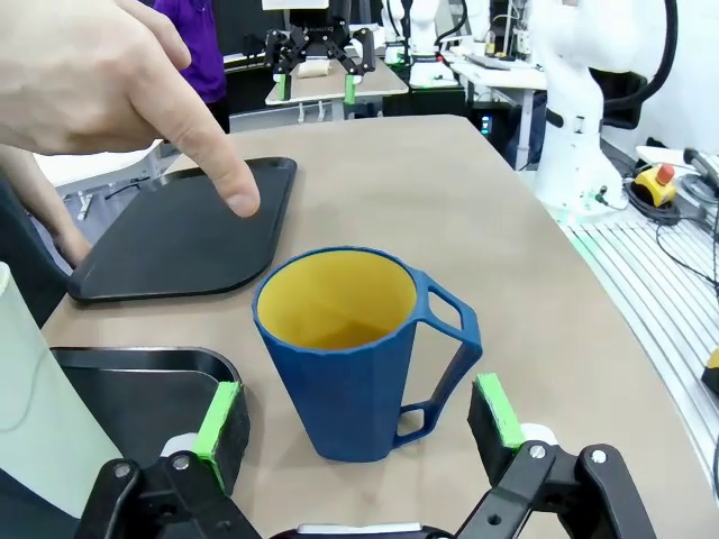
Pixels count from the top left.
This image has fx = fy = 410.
(1) Is the separation between the spot at pixel (192, 144) and the camera under 30 cm?
Solution: Yep.
(2) Is the separation between the mug @ (357, 354) and the camera under 30 cm?
Solution: Yep.
(3) Is the separation between the spot at pixel (294, 307) and the camera under 50 cm?
Solution: Yep.
(4) Is the separation between the spot at pixel (649, 285) and the camera under 40 cm?
Solution: Nope.
